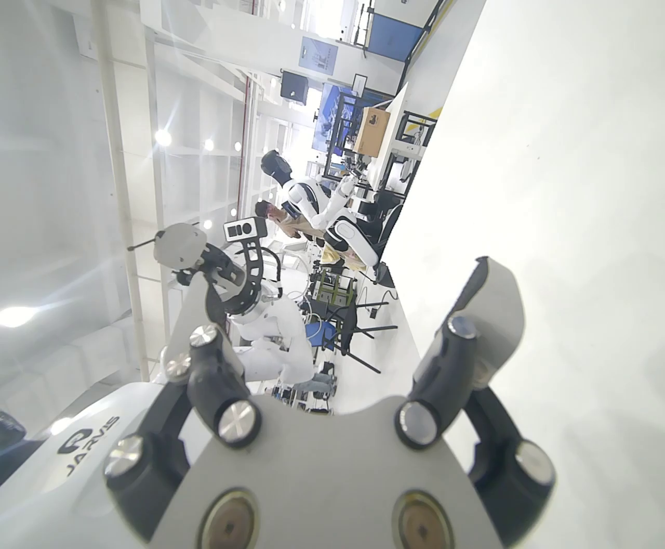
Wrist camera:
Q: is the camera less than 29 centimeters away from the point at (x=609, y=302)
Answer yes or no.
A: yes
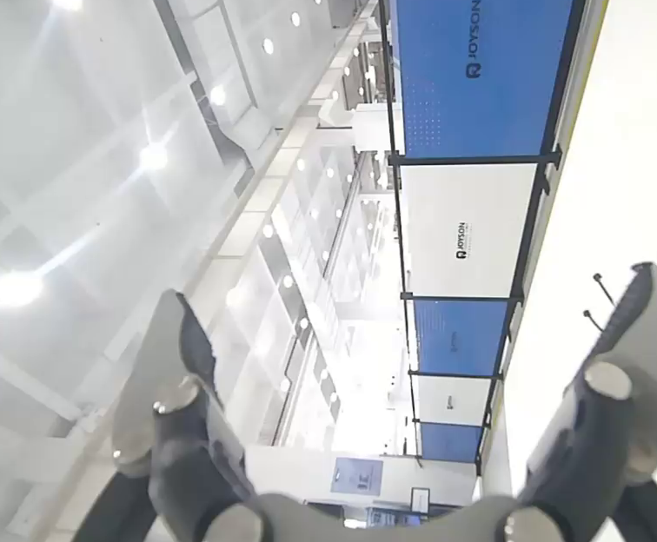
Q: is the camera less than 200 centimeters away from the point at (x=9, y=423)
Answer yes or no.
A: no
